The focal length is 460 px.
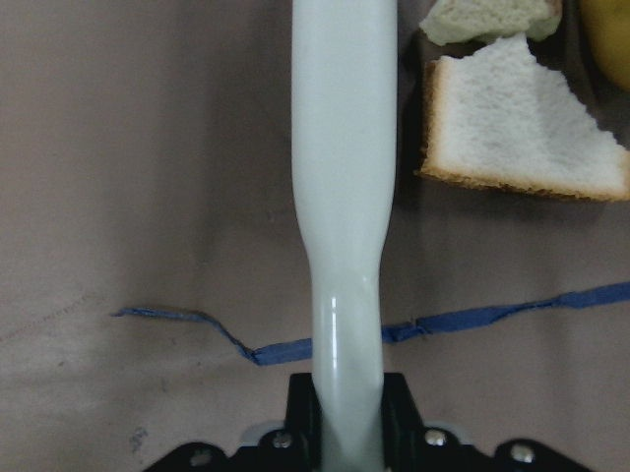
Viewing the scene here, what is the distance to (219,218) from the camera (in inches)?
8.87

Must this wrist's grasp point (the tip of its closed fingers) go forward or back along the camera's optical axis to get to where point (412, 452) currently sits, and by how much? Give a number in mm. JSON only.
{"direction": "back", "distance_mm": 44}

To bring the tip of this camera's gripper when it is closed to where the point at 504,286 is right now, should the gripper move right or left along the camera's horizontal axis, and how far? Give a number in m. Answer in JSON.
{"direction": "right", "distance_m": 0.085}

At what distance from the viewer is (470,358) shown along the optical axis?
23.9cm

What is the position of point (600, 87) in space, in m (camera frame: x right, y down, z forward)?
(0.148, -0.079, 0.238)

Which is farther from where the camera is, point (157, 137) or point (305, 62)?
point (157, 137)

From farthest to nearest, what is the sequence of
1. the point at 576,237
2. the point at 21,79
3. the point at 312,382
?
the point at 576,237, the point at 21,79, the point at 312,382

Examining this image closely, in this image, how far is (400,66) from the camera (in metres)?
0.23

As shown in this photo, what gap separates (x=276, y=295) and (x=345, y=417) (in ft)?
0.29

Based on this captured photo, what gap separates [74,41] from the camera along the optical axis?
0.22 meters

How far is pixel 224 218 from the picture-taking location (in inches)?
8.88

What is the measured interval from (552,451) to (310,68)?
14.0 cm

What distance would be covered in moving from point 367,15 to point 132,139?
125mm

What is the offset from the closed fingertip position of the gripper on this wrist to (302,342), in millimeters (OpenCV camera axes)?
(-20, -4, 71)

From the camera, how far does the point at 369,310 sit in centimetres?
15.8

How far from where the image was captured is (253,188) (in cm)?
22.6

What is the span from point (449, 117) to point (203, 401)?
7.21 inches

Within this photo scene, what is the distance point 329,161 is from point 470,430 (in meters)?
0.17

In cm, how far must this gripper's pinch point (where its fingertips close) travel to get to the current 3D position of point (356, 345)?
2.2

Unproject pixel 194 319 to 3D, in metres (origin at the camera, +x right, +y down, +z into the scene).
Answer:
(-0.061, 0.040, 0.225)

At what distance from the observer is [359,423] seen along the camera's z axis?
150 mm

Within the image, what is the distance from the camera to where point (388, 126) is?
6.66 inches

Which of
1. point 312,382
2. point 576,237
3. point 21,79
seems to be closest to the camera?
point 312,382

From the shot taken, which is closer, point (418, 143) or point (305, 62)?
point (305, 62)

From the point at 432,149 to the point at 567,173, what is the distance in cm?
6.9

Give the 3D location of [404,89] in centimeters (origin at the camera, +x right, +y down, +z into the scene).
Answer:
(4.4, -7.5, 23.1)

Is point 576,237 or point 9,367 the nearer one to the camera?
point 9,367
